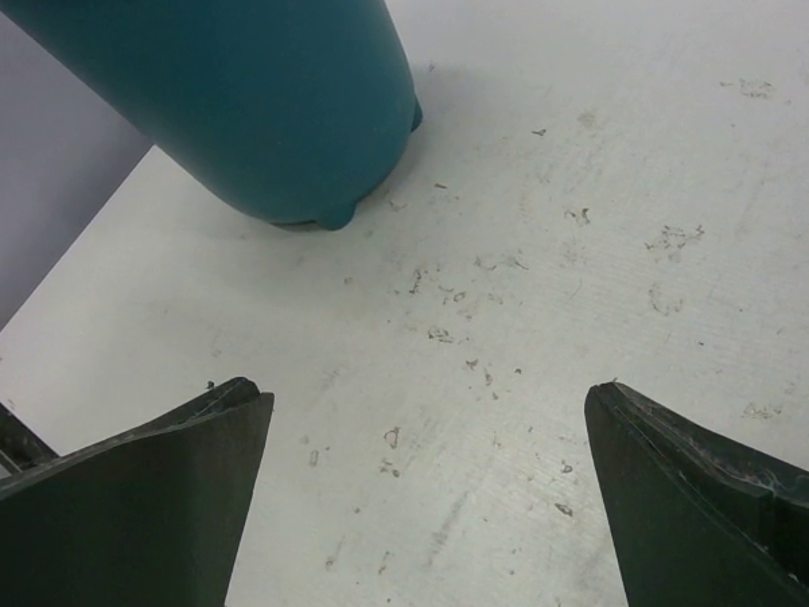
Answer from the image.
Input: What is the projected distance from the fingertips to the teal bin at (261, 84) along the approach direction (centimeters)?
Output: about 26.0 cm
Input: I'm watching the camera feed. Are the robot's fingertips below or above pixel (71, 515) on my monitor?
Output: above
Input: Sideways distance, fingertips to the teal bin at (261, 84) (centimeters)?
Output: 10.5 cm left
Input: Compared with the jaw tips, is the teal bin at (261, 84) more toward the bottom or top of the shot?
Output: top
